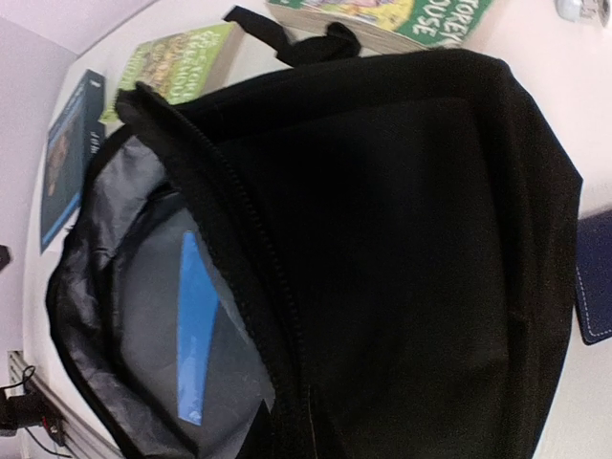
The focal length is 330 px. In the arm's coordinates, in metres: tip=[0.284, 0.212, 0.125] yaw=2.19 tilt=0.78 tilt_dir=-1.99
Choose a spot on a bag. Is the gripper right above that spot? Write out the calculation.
Bag: pixel (403, 249)
Where the gripper would land: (306, 395)
Offset right in the picture ~ 0.017 m
Offset up in the picture ~ 0.054 m
Picture right, in the arm's axes = (cos(yaw), sin(yaw)) = (cos(2.19), sin(2.19)) = (-0.580, 0.814)
Picture up, in the arm's axes = (-sin(yaw), cos(yaw)) = (-0.814, -0.580)
Move = offset right * picture right + offset up * picture up = 0.017 * (-0.580, 0.814) + 0.054 * (-0.814, -0.580) = (-0.054, -0.017) m
Target = tip + move = (0.284, 0.212) + (-0.054, -0.017) = (0.230, 0.195) m
Distance to move = sqrt((-0.054)**2 + (-0.017)**2) = 0.057 m
Lined up (within 0.02 m)? 0.057 >= 0.02, so no
